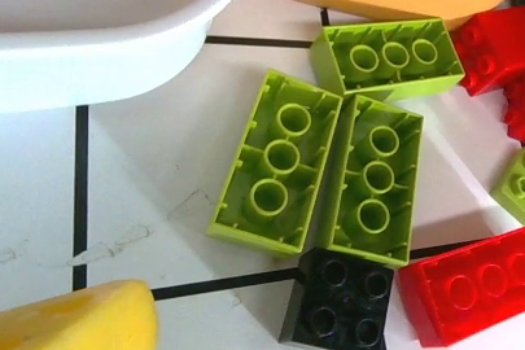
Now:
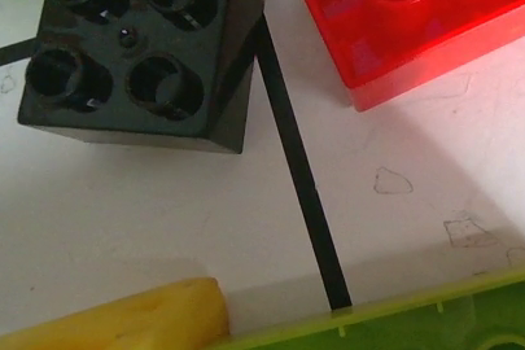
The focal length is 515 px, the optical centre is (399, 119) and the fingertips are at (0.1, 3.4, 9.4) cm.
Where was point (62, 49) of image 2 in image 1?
[328, 310]
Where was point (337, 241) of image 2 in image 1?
out of view
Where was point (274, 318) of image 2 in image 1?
out of view
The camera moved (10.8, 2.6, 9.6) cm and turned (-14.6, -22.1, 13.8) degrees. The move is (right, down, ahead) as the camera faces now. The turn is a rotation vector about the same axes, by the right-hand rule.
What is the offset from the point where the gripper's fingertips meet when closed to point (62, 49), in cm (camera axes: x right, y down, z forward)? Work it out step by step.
In image 1: (328, 310)
Lens distortion: small
Without the rotation = (328, 310) rotated by (14.6, 22.1, -13.8) degrees = (559, 162)
Shift in x = 559 - 62 = 497 px
Pixels from centre = 559 - 399 = 160 px
Depth = (focal length * move right - pixels from centre * move ahead) / shift = (515 * 10.8 - 160 * 9.6) / 497 = (5562 - 1536) / 497 = 4026 / 497 = 8.1 cm
Right of the camera = (x - centre x) * depth / focal length = (62 - 399) * 8.1 / 515 = -5.3 cm
Down from the camera = (y - centre y) * depth / focal length = (49 - 119) * 8.1 / 515 = -1.1 cm
From the fingertips = (right, down, depth) - fingertips = (-5.3, -1.1, 8.1) - (0.1, 3.4, 9.4) = (-5.4, -4.5, -1.3) cm
Between the fingers? no
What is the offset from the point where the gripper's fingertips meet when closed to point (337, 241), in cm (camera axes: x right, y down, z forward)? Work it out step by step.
In image 1: out of view, so can't triangulate
Depth: about 9.7 cm
Right of the camera = (x - centre x) * depth / focal length = (337 - 399) * 9.7 / 515 = -1.2 cm
Down from the camera = (y - centre y) * depth / focal length = (241 - 119) * 9.7 / 515 = 2.3 cm
From the fingertips = (right, down, depth) - fingertips = (-1.2, 2.3, 9.7) - (0.1, 3.4, 9.4) = (-1.3, -1.1, 0.3) cm
Between the fingers? maybe
